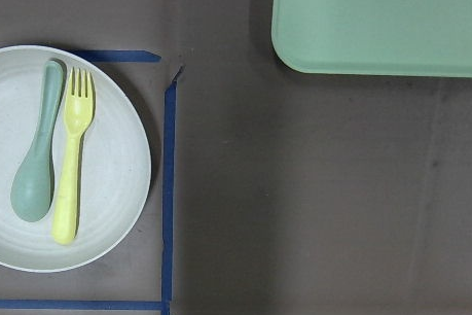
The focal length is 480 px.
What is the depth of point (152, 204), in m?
0.46
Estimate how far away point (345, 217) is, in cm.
46.2
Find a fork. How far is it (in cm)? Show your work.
Position in the image: (79, 100)
Edges: (63, 244), (83, 70)
Span in the image = sqrt((83 - 63)^2 + (244 - 70)^2) = 175 px
Physical span: about 16.2 cm
Depth = focal length * physical span / span in the image = 480 * 16.2 / 175 = 44.4 cm
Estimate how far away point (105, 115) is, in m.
0.44
